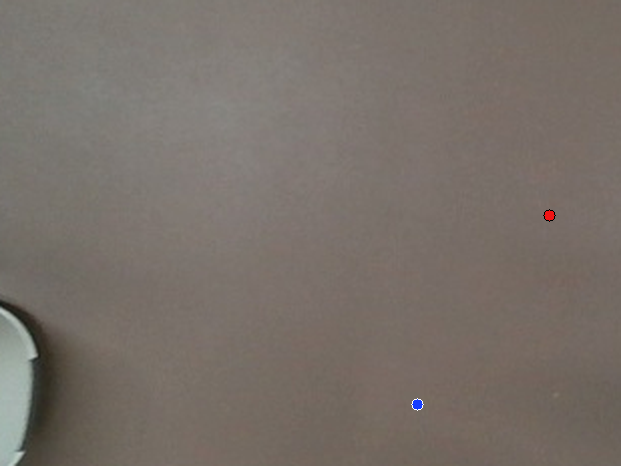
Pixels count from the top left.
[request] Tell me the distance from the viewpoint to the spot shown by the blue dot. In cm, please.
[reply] About 55.2 centimetres.
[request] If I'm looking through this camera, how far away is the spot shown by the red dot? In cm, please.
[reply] About 52.7 centimetres.
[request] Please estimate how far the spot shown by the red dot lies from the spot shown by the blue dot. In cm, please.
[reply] About 16.4 centimetres.
